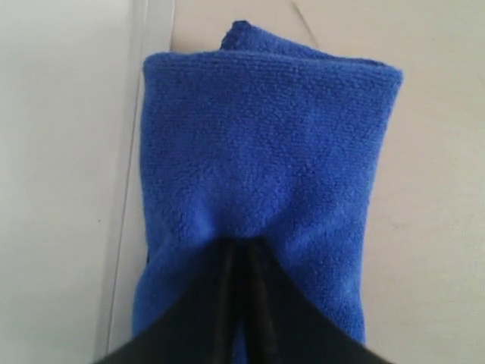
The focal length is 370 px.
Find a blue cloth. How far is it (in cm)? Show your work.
Pixel: (263, 128)
Opposite edges: (141, 176), (371, 185)
Size in the image = sqrt((371 - 141)^2 + (185 - 176)^2) = 230 px
Physical size ≈ 7.3 cm
Distance from the camera = focal length * physical size / size in the image = 370 * 7.3 / 230 = 11.7 cm
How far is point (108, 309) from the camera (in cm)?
13.3
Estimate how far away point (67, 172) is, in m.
0.136
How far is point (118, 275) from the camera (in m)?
0.134
